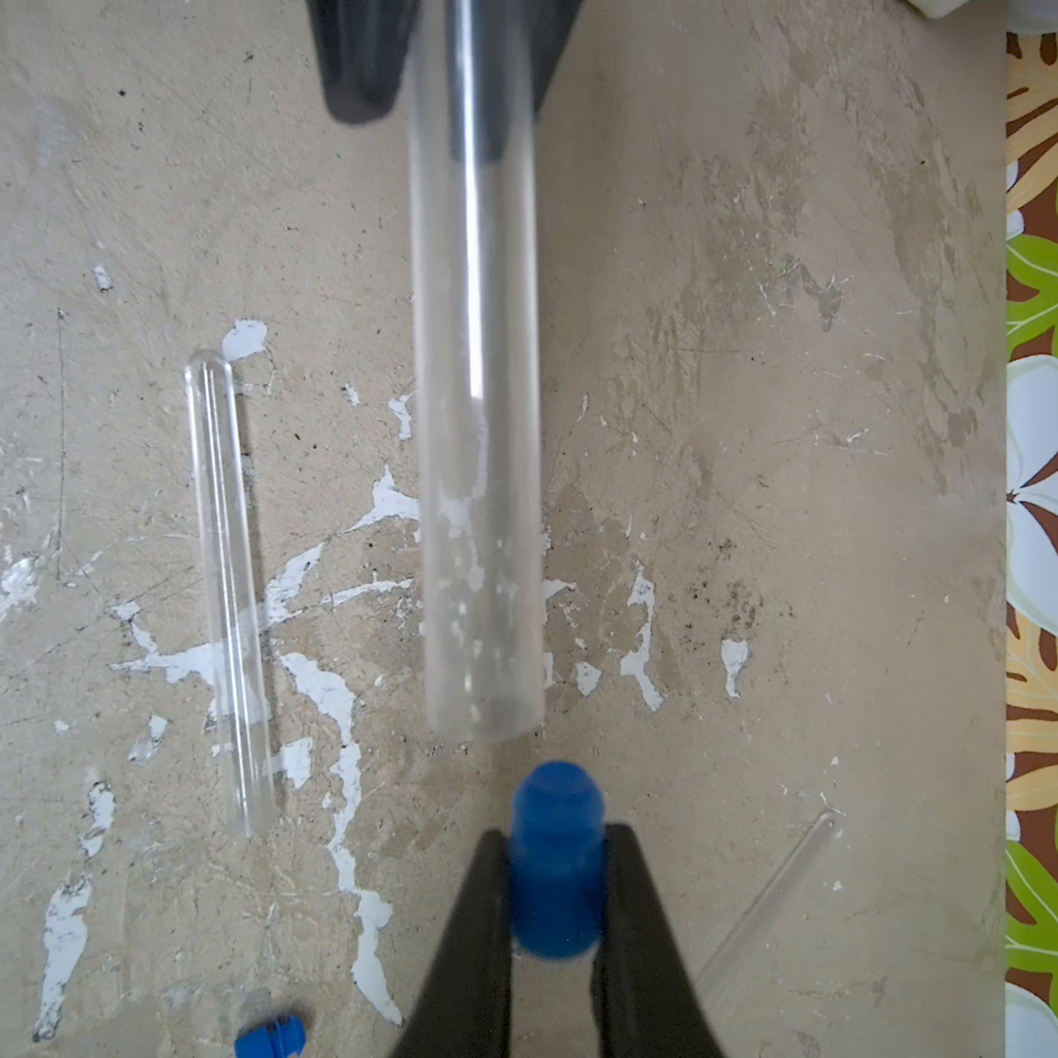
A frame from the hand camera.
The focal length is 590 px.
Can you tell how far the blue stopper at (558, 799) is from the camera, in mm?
Approximately 85 millimeters.
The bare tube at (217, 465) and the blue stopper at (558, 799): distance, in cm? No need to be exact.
Just about 17 centimeters.
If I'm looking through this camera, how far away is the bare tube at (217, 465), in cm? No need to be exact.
Looks like 20 centimeters.
